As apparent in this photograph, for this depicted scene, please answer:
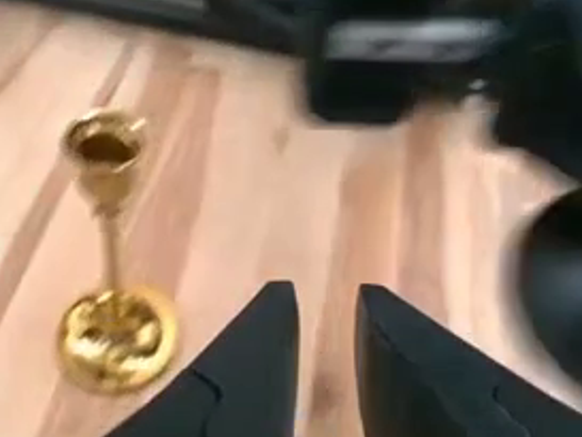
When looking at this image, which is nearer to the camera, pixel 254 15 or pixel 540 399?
pixel 540 399

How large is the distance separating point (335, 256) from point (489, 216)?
118 mm

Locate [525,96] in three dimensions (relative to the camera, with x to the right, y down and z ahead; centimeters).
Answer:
(6.4, -3.3, 19.2)

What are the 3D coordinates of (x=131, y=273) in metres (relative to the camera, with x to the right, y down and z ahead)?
(-0.095, 0.033, 0.412)

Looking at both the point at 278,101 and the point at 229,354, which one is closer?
the point at 229,354

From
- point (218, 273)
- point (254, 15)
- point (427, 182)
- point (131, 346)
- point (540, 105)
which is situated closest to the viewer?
point (540, 105)

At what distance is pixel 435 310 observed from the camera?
0.43 m

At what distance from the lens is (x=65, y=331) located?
37.7 centimetres

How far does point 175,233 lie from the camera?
43.5 cm

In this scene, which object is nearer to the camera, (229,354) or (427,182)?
(229,354)

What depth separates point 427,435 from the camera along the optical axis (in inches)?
2.84

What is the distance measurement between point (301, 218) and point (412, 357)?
379 millimetres

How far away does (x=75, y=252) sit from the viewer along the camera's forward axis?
0.41 meters

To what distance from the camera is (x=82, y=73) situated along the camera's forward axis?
51.3 cm

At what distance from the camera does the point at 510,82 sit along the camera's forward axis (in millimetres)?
194

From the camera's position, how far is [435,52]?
0.20 m

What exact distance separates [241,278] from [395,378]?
0.34m

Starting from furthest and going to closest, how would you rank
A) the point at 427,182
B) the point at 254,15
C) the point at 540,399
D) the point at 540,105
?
the point at 254,15
the point at 427,182
the point at 540,105
the point at 540,399

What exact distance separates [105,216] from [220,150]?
201 mm

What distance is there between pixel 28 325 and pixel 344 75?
0.840ft

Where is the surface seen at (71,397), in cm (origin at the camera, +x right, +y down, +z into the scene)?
(-11.4, 9.3, 35.8)

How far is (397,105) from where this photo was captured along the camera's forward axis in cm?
21.7

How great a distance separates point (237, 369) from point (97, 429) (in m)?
0.30
